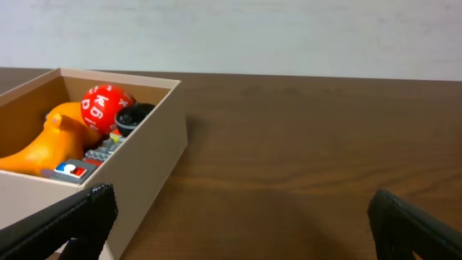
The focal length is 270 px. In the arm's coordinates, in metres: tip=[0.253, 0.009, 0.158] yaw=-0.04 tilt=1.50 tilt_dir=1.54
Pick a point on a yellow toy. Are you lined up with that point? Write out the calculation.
Yellow toy: pixel (67, 135)
Spot straight below the gripper: below the picture
Gap right in the picture ≈ -0.194 m
Gap up in the picture ≈ 0.176 m
Picture right, in the arm's axes = (cos(yaw), sin(yaw)) = (cos(-0.04), sin(-0.04)) = (0.999, -0.040)
Picture up, in the arm's axes = (-sin(yaw), cos(yaw)) = (0.040, 0.999)
Move = gap right · picture right + gap up · picture up = -0.194 · (0.999, -0.040) + 0.176 · (0.040, 0.999) = (-0.187, 0.184) m
New position = tip + move = (0.253, 0.009) + (-0.187, 0.184) = (0.066, 0.193) m
Length of the move = √((-0.187)² + 0.184²) = 0.262 m
Lined up (within 0.02 m)? 0.262 ≥ 0.02, so no
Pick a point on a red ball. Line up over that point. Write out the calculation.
Red ball: pixel (106, 98)
Spot straight below the gripper: below the picture
Gap right in the picture ≈ -0.163 m
Gap up in the picture ≈ 0.217 m
Picture right, in the arm's axes = (cos(yaw), sin(yaw)) = (cos(-0.04), sin(-0.04)) = (0.999, -0.040)
Picture up, in the arm's axes = (-sin(yaw), cos(yaw)) = (0.040, 0.999)
Move = gap right · picture right + gap up · picture up = -0.163 · (0.999, -0.040) + 0.217 · (0.040, 0.999) = (-0.154, 0.223) m
New position = tip + move = (0.253, 0.009) + (-0.154, 0.223) = (0.099, 0.232) m
Length of the move = √((-0.154)² + 0.223²) = 0.271 m
Lined up to begin with (within 0.02 m)? 0.271 ≥ 0.02, so no
